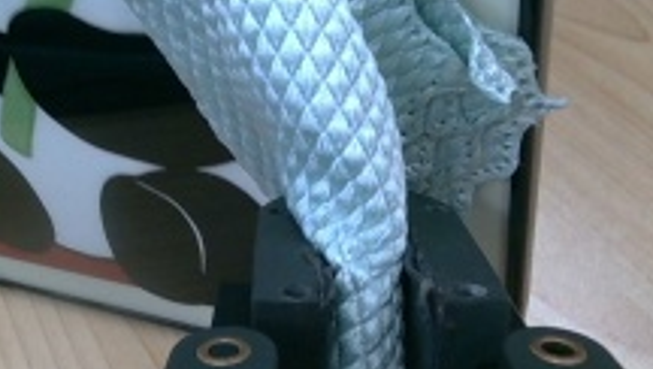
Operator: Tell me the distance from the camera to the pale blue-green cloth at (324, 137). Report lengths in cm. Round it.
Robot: 8 cm
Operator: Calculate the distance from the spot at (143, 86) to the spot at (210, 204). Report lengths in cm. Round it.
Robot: 3 cm
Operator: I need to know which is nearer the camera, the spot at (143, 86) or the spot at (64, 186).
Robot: The spot at (143, 86)
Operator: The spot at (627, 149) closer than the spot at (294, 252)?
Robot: No
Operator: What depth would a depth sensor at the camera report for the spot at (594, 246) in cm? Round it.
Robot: 16 cm
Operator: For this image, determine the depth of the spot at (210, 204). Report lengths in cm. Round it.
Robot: 13 cm
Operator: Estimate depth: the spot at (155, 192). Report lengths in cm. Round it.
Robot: 14 cm
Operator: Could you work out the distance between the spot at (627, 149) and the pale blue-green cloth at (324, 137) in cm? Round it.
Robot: 12 cm
